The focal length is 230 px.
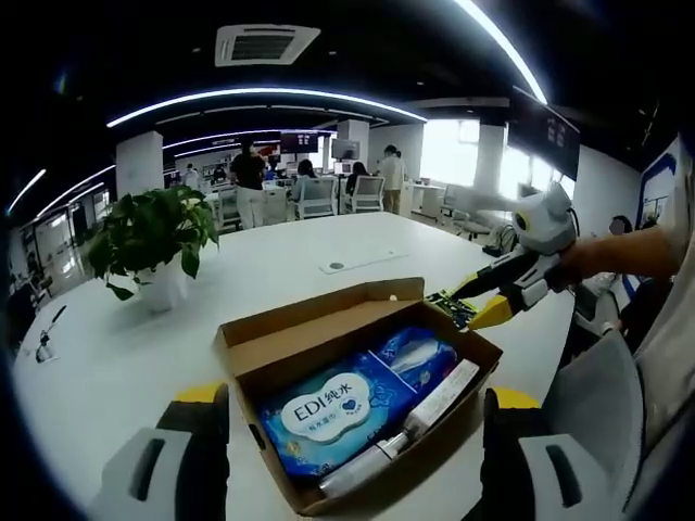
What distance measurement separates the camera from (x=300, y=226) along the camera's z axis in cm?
102.0

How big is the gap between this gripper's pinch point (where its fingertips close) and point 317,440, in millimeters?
137

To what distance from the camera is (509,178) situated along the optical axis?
11.176ft

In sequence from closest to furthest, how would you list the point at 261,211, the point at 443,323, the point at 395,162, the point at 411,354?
the point at 411,354
the point at 443,323
the point at 261,211
the point at 395,162

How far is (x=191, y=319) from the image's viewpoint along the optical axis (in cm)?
39.8

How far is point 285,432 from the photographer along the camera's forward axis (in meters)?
0.200

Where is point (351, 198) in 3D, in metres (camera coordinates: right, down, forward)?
(-0.103, -1.175, 2.992)

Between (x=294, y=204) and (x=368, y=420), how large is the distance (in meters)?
2.862

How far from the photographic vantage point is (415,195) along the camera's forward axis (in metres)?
4.556

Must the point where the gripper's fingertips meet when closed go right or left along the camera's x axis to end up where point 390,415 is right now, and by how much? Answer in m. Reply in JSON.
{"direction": "right", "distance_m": 0.038}

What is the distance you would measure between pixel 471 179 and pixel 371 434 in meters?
5.073

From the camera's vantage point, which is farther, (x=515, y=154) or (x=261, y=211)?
(x=515, y=154)

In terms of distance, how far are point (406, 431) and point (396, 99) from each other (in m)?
5.564

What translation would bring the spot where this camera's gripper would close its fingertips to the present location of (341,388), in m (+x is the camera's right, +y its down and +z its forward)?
(-0.018, 0.074, 0.130)

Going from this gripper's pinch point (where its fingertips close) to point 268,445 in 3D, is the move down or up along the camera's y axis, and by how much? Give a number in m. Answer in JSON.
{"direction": "down", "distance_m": 0.099}

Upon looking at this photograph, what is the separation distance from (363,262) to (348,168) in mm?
3393

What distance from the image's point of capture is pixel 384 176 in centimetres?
315.7

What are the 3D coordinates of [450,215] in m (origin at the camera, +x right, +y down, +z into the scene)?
(1.829, -1.367, 4.192)

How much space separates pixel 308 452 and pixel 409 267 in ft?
1.872

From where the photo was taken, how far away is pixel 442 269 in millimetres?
669

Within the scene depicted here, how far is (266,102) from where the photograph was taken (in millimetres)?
3382

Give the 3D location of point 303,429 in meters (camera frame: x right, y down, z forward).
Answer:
(-0.059, 0.156, 0.205)

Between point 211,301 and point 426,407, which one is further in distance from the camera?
point 211,301

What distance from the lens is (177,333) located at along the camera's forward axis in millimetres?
353

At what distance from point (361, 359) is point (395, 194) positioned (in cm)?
354.0

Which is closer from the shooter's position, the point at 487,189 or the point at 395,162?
the point at 395,162

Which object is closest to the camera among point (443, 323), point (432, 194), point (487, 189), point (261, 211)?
point (443, 323)
